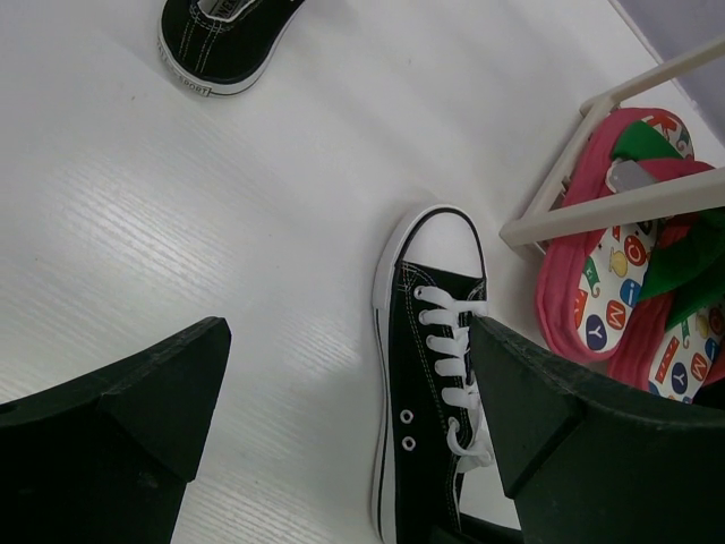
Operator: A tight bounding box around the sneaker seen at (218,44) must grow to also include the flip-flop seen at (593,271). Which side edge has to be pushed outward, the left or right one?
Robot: Right
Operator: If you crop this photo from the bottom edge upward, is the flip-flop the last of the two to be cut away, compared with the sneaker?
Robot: No
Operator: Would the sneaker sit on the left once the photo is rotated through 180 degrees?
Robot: No
